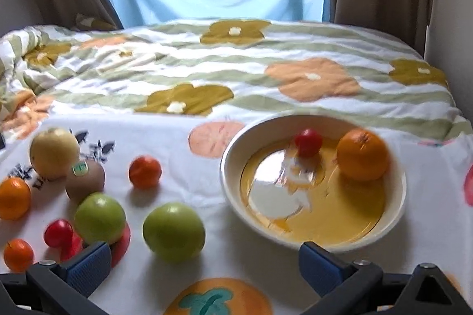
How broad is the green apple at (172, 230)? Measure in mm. Probably around 53 mm.
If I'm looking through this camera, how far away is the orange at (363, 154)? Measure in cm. The camera is 28.1 cm from the orange at (363, 154).
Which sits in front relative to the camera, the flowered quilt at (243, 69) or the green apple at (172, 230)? The nearer one is the green apple.
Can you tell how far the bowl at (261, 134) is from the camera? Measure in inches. That's 14.2 in.
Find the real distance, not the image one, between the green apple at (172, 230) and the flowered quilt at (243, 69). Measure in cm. Looks like 76.6 cm.
